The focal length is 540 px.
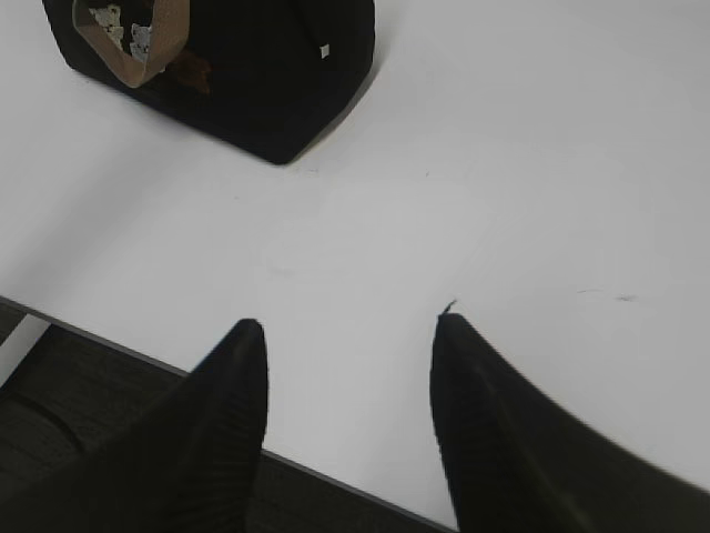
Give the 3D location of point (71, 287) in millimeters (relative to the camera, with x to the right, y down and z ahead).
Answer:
(-195, 28, 374)

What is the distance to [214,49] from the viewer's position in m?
0.396

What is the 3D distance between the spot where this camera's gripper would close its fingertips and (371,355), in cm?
22.9

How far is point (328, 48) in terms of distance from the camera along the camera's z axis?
1.376ft

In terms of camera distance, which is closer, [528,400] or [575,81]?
[528,400]

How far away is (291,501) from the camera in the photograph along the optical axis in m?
0.960

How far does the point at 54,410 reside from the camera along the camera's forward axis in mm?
1123

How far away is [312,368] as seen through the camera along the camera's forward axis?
34.1 cm

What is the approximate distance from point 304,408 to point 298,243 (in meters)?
0.119

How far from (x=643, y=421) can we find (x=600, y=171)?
19.4 centimetres

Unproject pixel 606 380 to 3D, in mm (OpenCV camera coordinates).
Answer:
(153, 82, 337)

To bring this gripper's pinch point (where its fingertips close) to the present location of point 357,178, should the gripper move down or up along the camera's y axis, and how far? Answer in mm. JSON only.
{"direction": "up", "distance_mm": 79}

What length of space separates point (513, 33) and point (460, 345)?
490 mm

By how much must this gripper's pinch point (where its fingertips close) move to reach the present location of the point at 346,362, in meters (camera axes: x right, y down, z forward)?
(-0.006, 0.048, 0.222)

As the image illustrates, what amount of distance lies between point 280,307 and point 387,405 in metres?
0.097

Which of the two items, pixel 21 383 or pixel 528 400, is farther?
pixel 21 383

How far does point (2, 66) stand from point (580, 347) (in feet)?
1.770

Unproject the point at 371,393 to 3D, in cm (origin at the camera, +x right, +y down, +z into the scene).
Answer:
(0.8, 9.0, 33.2)

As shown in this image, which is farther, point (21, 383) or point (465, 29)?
point (21, 383)

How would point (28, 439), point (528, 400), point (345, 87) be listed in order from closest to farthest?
point (528, 400), point (345, 87), point (28, 439)

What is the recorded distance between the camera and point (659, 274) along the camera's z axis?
37.7cm

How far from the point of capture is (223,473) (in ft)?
0.272

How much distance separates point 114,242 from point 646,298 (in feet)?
1.216

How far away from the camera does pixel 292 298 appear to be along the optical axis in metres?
0.369

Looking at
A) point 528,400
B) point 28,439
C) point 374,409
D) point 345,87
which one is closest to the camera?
point 528,400

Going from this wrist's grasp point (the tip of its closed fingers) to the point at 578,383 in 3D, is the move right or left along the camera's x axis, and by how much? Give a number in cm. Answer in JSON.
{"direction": "right", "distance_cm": 13.6}

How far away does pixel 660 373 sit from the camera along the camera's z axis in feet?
1.111
